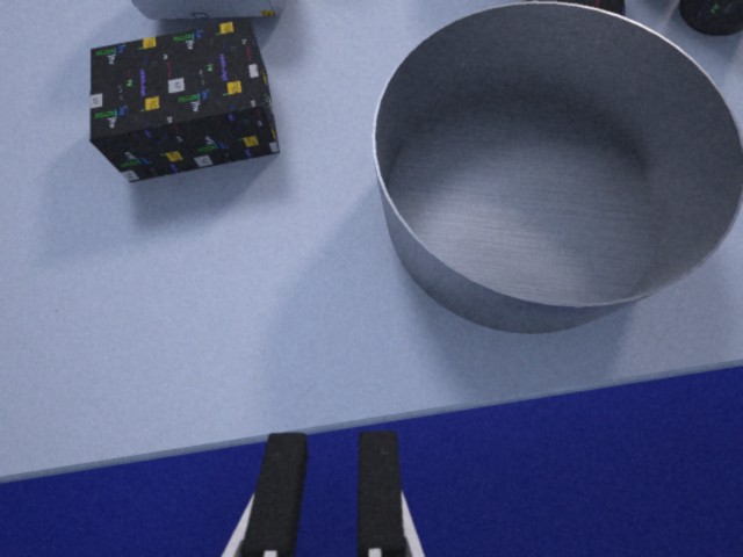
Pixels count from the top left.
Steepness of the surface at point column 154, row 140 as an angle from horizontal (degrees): 90
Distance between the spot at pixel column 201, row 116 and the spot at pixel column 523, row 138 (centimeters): 21.4
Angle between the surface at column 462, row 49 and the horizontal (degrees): 86
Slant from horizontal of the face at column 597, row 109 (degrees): 84
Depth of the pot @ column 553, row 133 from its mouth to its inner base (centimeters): 7.0
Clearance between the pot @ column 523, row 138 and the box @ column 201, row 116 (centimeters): 7.7
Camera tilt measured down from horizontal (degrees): 69
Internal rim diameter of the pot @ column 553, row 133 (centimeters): 18.6
